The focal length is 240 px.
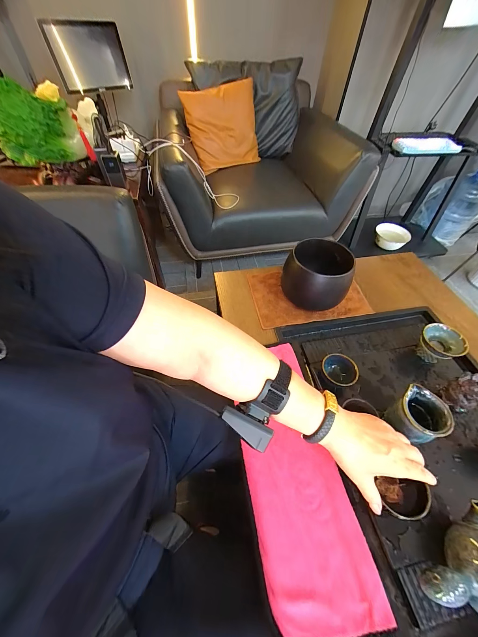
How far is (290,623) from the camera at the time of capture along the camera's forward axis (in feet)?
0.890

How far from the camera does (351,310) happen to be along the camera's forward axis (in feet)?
1.857

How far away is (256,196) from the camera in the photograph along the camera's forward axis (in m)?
1.464

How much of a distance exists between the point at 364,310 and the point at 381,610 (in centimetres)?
47.5

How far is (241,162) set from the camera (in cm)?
138.8

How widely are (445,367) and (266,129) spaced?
5.221 ft

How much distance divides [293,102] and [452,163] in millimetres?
1139

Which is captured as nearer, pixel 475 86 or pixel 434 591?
pixel 434 591

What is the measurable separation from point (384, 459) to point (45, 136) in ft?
3.825

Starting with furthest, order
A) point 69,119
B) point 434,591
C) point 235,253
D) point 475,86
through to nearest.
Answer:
1. point 475,86
2. point 235,253
3. point 69,119
4. point 434,591

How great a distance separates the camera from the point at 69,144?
0.827 meters

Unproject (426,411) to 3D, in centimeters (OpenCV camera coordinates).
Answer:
(30.4, 15.2, 39.2)

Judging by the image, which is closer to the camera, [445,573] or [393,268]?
[445,573]

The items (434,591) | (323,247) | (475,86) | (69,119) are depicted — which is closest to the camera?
(434,591)

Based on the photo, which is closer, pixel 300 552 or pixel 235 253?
pixel 300 552

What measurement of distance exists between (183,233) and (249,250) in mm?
353

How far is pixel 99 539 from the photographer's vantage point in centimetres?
18.4

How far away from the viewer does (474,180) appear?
1.521 m

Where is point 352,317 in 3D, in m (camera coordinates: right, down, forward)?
(0.260, -0.003, 0.554)

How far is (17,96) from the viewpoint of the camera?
0.705 metres

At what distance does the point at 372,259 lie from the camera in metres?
0.706

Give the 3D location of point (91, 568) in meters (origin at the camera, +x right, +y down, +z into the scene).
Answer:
(-0.106, 0.180, 0.173)

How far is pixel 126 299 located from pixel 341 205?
4.510 feet
